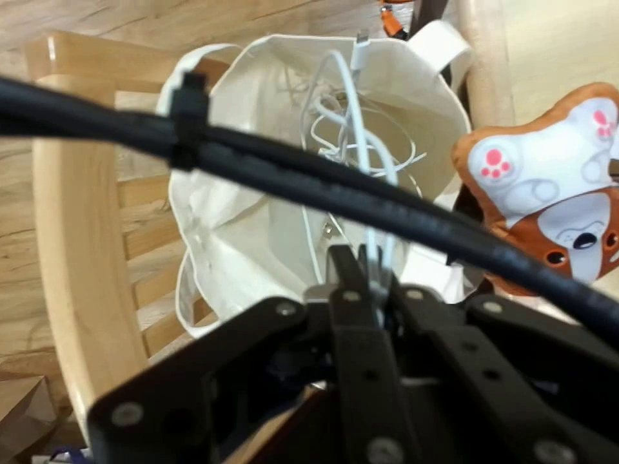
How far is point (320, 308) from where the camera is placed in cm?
13.0

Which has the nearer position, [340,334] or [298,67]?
[340,334]

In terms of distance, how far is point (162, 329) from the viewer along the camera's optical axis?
1.445ft

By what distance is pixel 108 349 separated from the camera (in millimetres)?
371

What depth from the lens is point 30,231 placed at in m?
1.45

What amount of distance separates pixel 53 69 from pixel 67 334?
0.19 meters

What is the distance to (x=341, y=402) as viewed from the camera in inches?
3.22

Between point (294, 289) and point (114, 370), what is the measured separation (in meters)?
0.21

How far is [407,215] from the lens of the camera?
0.327 feet

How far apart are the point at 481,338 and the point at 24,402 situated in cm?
172.8

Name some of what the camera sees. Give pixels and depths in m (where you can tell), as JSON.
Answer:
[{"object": "white charging cable", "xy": [353, 97]}, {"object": "canvas tote bag", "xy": [236, 257], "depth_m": 0.497}, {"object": "table", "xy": [584, 38], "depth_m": 0.352}]

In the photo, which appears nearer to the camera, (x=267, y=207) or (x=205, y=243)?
(x=205, y=243)

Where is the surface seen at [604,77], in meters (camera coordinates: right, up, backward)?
(0.207, 0.109, -0.353)

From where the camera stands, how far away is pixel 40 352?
1.53 meters

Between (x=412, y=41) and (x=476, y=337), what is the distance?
279 mm

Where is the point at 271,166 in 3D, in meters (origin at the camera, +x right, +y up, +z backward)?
(-0.008, 0.013, -0.097)

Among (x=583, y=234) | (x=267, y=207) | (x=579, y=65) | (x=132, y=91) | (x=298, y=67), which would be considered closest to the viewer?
(x=583, y=234)

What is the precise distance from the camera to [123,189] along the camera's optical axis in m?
0.39
